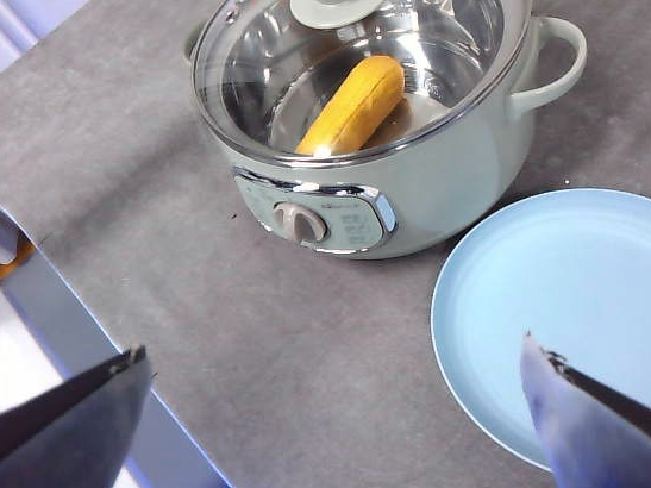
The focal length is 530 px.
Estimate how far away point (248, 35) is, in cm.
42.9
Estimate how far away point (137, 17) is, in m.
0.697
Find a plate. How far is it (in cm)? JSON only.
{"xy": [599, 270], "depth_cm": 37.7}
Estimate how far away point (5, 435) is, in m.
0.071
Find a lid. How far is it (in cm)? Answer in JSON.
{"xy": [268, 70], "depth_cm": 45.1}
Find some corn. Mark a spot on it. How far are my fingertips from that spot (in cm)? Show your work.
Where the fingertips would meet: at (339, 360), depth ≈ 13.4 cm
Corn: at (369, 94), depth ≈ 40.8 cm
Forward = object depth − fingertip depth = 40.8 − 13.4 = 27.4 cm
Right of the fingertips ≈ 2.2 cm
Down from the fingertips ≈ -14.9 cm
Total distance = √(forward² + right² + down²) = √(27.4² + 2.2² + (-14.9)²) = 31.3 cm
